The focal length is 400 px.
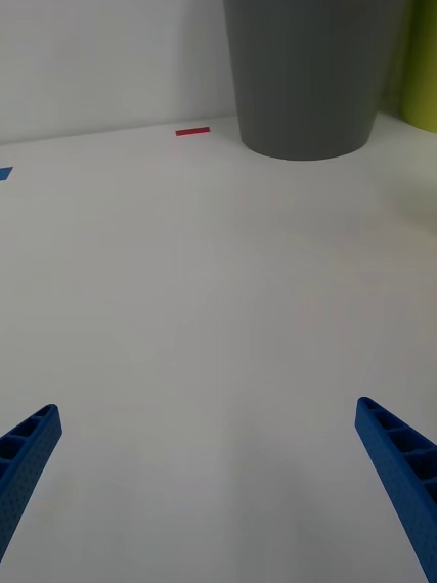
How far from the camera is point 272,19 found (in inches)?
14.23

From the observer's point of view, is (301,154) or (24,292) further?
(301,154)

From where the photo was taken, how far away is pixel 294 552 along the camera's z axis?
157 millimetres

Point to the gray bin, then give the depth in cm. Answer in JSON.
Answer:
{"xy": [309, 61], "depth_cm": 37.7}

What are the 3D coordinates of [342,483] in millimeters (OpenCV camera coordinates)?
(55, 85, 176)

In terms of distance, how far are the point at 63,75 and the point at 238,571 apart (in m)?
0.570

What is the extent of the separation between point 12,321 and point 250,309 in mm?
167

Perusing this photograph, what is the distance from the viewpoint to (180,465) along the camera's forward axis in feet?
0.615

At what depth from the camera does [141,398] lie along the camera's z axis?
220 mm

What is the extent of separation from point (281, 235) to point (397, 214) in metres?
0.105

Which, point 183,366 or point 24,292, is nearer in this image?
point 183,366

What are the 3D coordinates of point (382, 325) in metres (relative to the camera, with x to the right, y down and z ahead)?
(0.101, 0.021, 0.249)

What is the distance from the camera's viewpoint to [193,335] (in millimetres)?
255

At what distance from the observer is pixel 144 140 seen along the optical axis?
52.7cm

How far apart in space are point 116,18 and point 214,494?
1.748ft

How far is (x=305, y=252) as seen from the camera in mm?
318

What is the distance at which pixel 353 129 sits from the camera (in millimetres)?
434

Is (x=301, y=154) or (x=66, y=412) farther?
(x=301, y=154)
